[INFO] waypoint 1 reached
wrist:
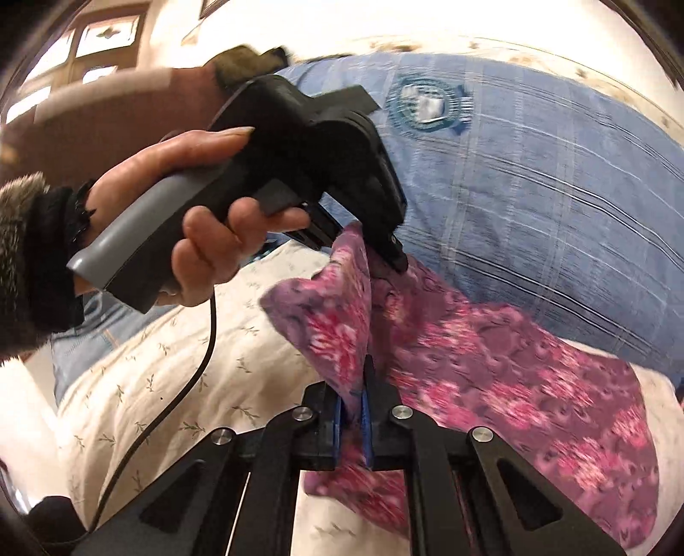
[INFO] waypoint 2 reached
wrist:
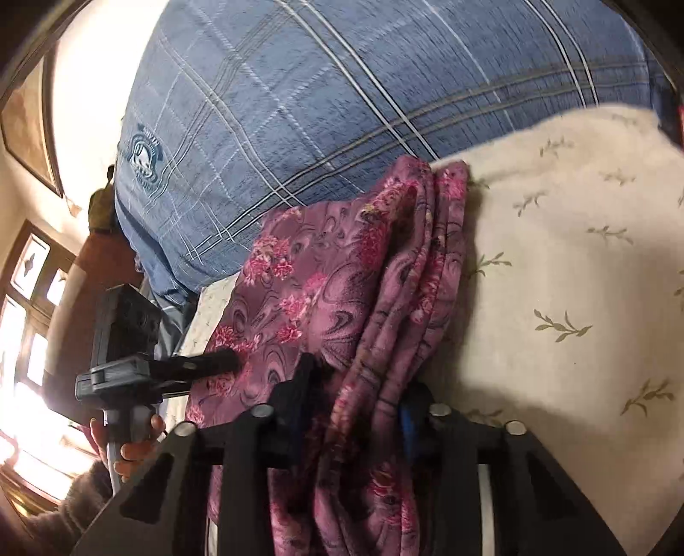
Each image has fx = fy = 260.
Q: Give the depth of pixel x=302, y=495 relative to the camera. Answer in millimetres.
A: 78 millimeters
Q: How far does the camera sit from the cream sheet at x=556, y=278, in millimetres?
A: 82 millimeters
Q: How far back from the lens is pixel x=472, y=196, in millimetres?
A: 133 millimeters
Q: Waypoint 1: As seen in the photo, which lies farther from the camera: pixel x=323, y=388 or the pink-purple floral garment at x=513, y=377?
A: the pink-purple floral garment at x=513, y=377
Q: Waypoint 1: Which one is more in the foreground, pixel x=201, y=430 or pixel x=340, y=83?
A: pixel x=201, y=430
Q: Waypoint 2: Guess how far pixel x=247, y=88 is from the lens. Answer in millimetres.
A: 175 millimeters
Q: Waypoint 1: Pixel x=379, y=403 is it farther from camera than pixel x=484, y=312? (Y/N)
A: N
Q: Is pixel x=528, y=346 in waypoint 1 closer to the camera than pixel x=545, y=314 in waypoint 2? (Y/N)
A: N
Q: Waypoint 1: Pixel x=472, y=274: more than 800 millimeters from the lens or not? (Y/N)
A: N
